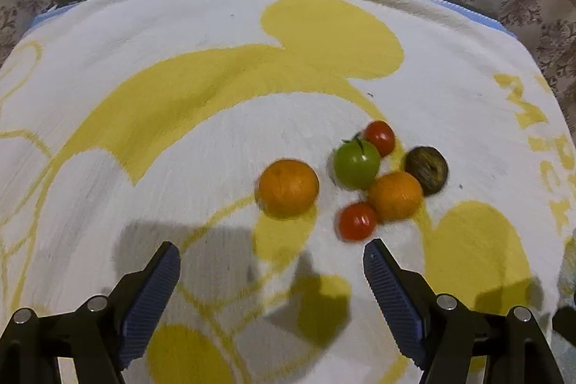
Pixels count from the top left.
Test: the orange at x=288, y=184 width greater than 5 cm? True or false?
False.
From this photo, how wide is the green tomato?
3.3 cm.
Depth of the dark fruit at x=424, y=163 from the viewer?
19.9 cm.
